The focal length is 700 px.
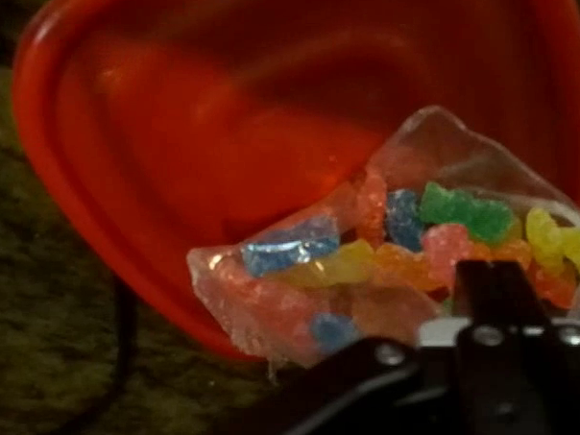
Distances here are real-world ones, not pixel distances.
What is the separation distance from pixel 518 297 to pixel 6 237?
0.173 metres

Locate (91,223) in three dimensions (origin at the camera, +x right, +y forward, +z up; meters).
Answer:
(-0.057, 0.211, -0.002)

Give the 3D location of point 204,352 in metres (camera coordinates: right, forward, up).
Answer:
(-0.034, 0.283, -0.054)

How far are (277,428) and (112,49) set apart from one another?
12.5 cm

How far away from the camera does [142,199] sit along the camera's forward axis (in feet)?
0.717

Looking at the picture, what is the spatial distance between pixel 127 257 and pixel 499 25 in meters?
0.128

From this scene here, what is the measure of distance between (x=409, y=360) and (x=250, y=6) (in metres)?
0.108

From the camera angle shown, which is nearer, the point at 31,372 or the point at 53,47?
the point at 53,47

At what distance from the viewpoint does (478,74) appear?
7.52 inches

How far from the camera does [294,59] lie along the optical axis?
0.196 meters

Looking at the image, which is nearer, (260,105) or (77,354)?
(260,105)

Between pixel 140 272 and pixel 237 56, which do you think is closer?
pixel 237 56

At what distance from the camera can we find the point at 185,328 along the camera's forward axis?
244mm

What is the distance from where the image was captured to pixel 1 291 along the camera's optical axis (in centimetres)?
25.8

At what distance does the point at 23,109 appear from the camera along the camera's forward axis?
0.621 feet

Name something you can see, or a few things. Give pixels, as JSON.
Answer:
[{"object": "bag", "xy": [446, 154]}, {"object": "green gummy bear", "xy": [467, 213]}]

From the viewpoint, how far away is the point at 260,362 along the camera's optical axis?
0.291 metres

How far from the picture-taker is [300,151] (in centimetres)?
21.3
